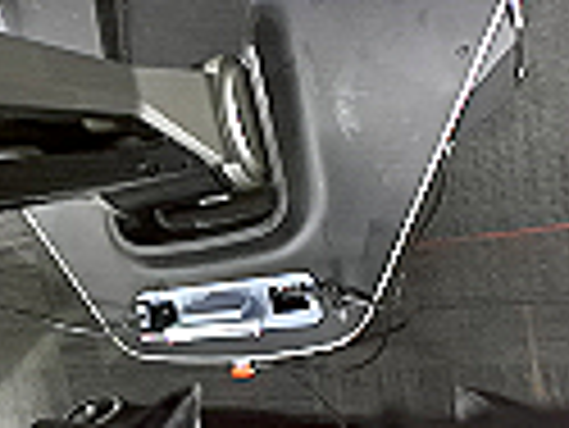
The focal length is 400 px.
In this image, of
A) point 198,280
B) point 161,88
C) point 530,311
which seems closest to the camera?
point 161,88

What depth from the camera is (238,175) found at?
36.8cm

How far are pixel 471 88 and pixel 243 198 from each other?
249mm

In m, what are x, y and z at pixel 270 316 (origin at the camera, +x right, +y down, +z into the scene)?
(-0.014, 0.107, 0.414)

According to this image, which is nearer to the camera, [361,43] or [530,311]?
[361,43]

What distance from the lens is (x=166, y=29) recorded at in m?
0.475

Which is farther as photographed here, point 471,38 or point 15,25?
point 15,25

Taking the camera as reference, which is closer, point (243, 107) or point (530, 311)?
point (243, 107)

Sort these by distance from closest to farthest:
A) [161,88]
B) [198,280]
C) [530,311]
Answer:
1. [161,88]
2. [198,280]
3. [530,311]

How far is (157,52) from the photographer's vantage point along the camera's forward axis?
1.569 ft

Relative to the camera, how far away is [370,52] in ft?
1.236

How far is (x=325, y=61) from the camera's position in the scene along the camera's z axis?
0.389 meters

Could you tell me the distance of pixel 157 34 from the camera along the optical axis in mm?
479

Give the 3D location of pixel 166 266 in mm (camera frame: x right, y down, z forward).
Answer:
(-138, 61, 458)

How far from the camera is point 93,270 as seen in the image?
49.5 cm

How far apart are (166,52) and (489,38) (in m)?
0.345

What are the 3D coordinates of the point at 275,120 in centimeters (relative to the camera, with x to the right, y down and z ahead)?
(-0.9, -9.4, 40.1)

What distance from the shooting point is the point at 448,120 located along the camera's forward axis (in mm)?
360

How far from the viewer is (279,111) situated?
40.0 cm

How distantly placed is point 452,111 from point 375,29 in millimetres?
105

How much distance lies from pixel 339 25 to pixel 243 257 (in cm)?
25.0

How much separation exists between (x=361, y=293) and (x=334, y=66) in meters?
0.222

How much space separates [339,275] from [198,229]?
17.2cm
